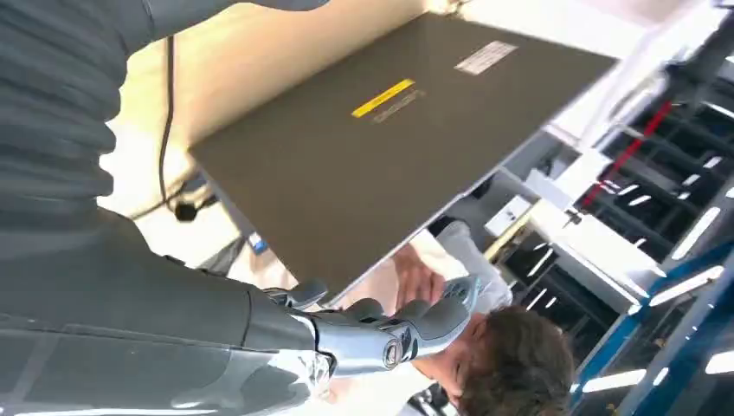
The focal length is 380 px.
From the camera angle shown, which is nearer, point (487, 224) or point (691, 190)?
point (487, 224)

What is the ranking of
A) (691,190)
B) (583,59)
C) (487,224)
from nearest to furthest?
1. (583,59)
2. (487,224)
3. (691,190)

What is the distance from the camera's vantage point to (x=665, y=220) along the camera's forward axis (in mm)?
5040

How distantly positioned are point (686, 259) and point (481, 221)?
388.7 centimetres

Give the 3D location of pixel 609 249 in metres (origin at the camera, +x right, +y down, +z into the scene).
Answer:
(3.329, 0.527, 5.110)

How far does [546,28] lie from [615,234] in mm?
5662

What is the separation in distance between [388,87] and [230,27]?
0.162 m

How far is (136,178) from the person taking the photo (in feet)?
1.250

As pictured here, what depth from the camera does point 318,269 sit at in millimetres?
260

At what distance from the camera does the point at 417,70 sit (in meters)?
0.410

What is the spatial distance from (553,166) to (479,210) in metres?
3.237

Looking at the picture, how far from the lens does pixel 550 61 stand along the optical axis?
376 mm

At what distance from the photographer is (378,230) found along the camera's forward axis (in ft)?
0.892

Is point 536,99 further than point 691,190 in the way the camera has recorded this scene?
No

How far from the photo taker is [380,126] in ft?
1.164

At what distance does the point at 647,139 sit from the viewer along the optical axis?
17.242 feet

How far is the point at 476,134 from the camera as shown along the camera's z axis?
32.1 centimetres

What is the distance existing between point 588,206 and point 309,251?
6.041 metres

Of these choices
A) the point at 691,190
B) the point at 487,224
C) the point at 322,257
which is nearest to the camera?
the point at 322,257

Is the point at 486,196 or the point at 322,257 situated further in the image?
the point at 486,196

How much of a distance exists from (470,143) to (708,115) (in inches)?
260.87

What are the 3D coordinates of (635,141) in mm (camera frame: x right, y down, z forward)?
(3834, -989, 5304)

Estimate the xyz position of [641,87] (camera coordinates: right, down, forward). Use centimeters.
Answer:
(41.6, -18.7, 56.3)
